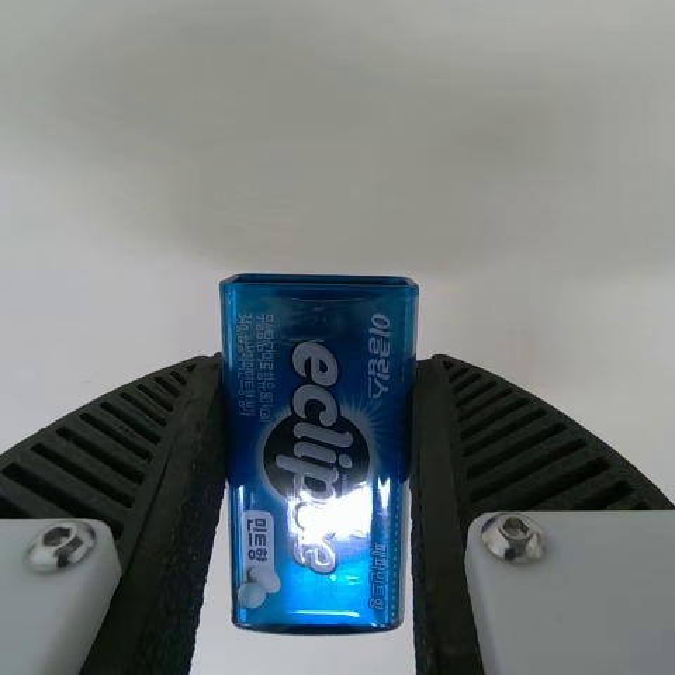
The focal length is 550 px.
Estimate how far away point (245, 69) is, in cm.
17.8
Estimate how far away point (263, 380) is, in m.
0.11
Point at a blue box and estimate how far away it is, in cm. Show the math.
Position in the image: (318, 348)
Endpoints: (319, 276), (319, 632)
Size in pixels = 632 - 276 = 356 px
Physical size: about 7.2 cm
Distance from the camera = focal length * physical size / size in pixels = 550 * 7.2 / 356 = 11.1 cm
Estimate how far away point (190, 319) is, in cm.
19.2
